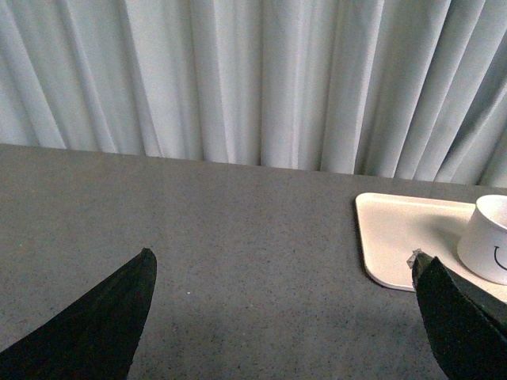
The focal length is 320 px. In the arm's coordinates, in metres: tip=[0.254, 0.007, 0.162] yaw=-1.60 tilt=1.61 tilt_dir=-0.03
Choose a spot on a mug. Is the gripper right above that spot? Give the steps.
Mug: pixel (483, 241)
Where the gripper would land: below the picture
Gap right in the picture ≈ 0.294 m
Gap up in the picture ≈ 0.247 m
Picture right, in the arm's axes = (cos(yaw), sin(yaw)) = (cos(-1.60), sin(-1.60)) = (-0.029, -1.000)
Picture up, in the arm's axes = (-sin(yaw), cos(yaw)) = (1.000, -0.029)
Move = gap right * picture right + gap up * picture up = 0.294 * (-0.029, -1.000) + 0.247 * (1.000, -0.029) = (0.238, -0.301) m
Goal = tip + move = (0.254, 0.007) + (0.238, -0.301) = (0.492, -0.294) m
Length of the move = sqrt(0.238^2 + (-0.301)^2) = 0.384 m
Lined up (within 0.02 m)? 0.384 >= 0.02, so no
